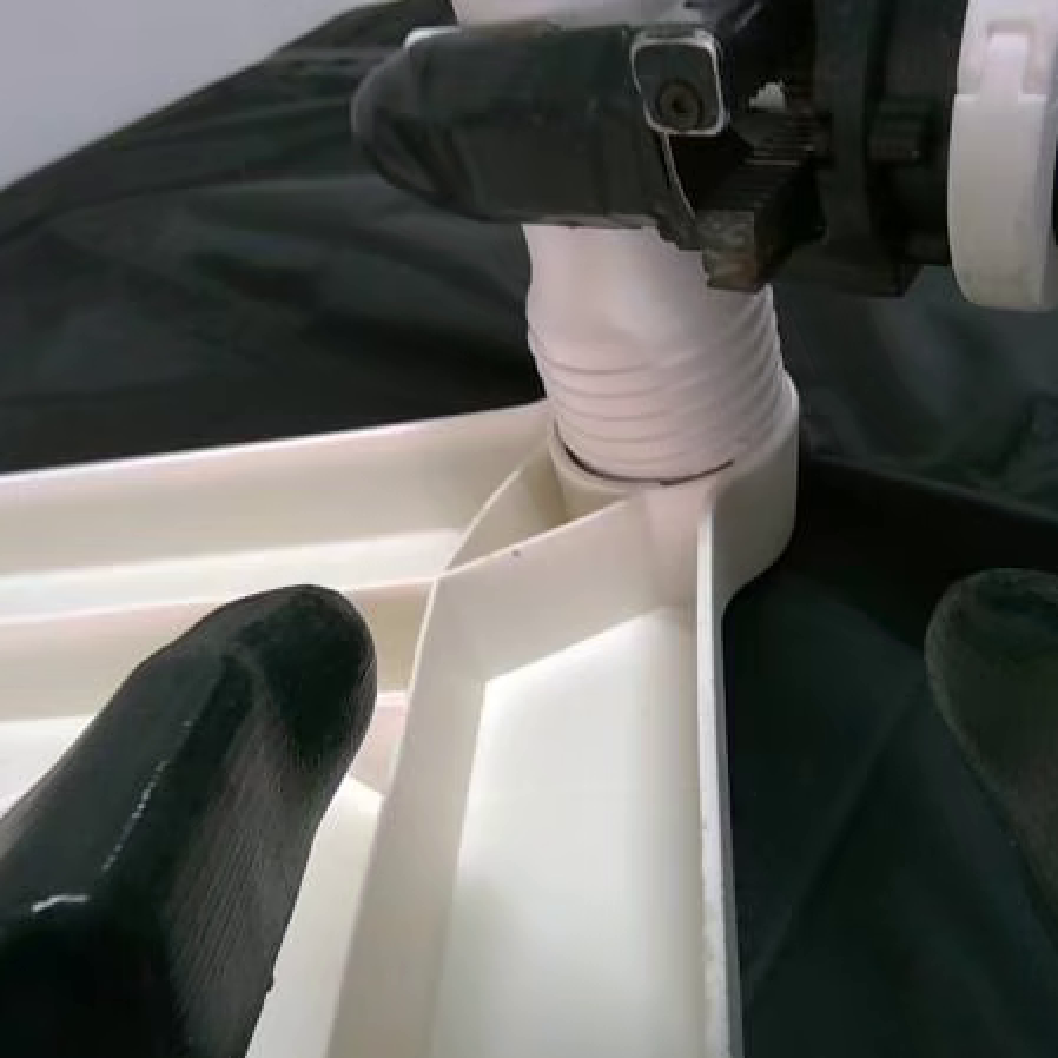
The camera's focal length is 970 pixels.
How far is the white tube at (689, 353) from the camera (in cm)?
21.2
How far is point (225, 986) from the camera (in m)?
0.07
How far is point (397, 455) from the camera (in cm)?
25.7
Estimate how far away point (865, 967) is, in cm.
16.4
